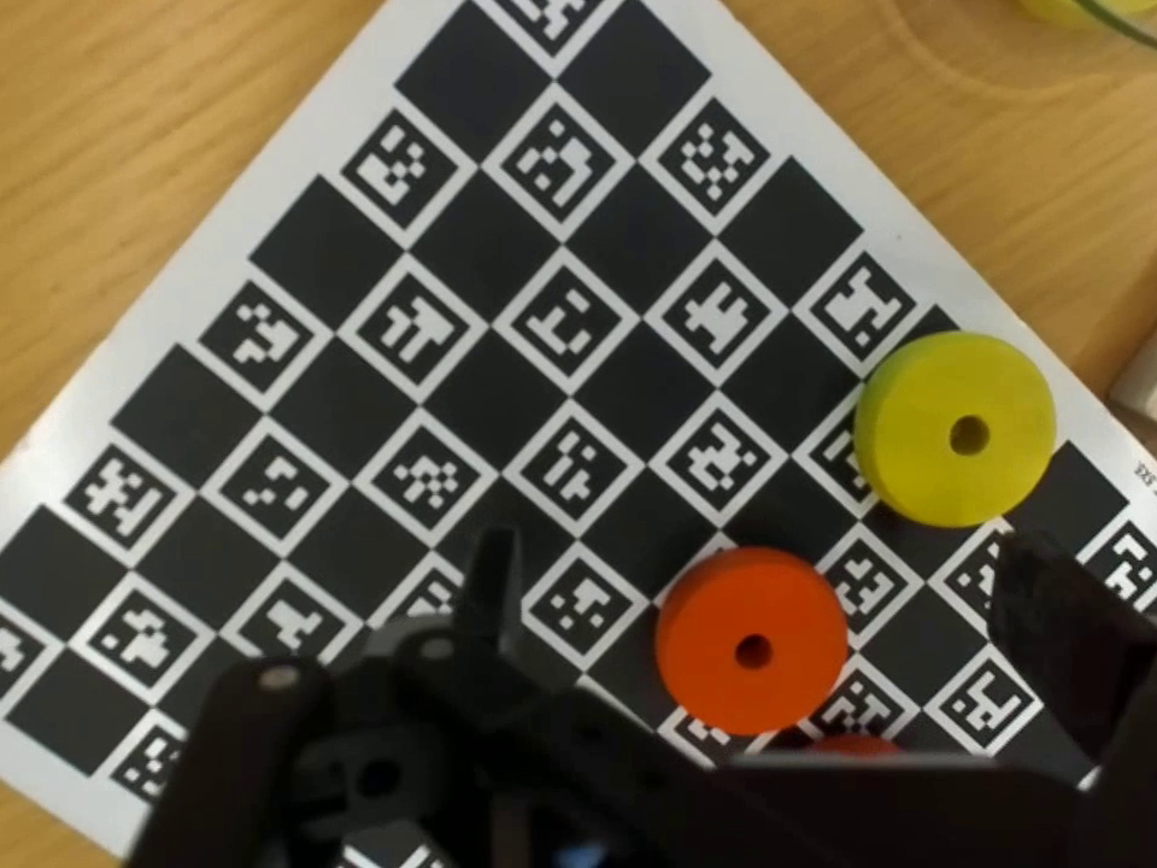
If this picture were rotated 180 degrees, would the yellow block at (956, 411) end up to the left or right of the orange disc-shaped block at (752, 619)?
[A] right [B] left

B

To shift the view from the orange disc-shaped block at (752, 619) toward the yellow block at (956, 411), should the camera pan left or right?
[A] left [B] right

B

